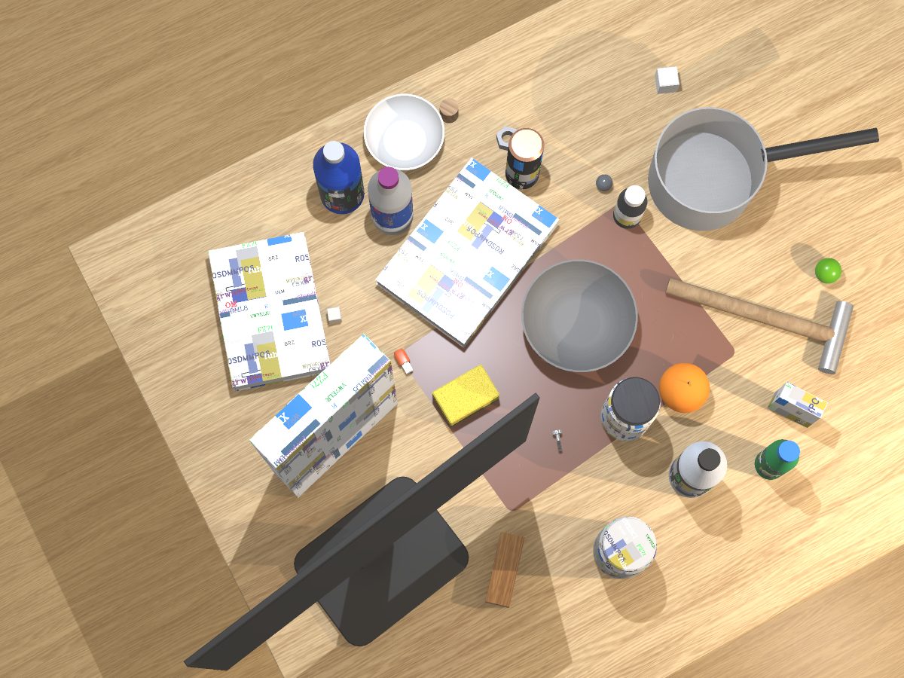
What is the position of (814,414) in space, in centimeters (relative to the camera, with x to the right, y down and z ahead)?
(52.8, 11.0, 216.3)

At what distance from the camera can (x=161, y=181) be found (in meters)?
3.195

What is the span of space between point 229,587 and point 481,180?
44.64 inches

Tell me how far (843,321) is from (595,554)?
1.712 ft

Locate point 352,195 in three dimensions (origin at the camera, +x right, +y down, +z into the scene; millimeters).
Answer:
(-150, -218, 2251)

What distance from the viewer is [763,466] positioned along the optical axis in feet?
7.149

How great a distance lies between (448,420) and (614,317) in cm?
30.2

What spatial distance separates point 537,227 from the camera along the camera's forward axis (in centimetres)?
228.5

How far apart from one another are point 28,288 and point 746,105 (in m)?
1.592

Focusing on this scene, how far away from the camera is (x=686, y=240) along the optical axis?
231.0 cm

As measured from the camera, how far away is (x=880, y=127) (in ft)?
7.726

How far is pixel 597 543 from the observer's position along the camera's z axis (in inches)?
84.25

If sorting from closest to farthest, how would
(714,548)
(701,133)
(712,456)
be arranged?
(712,456), (714,548), (701,133)

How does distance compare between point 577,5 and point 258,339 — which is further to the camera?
point 577,5

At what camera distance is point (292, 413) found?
194.0cm

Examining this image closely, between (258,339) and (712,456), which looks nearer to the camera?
(712,456)

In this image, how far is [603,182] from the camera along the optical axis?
2304mm
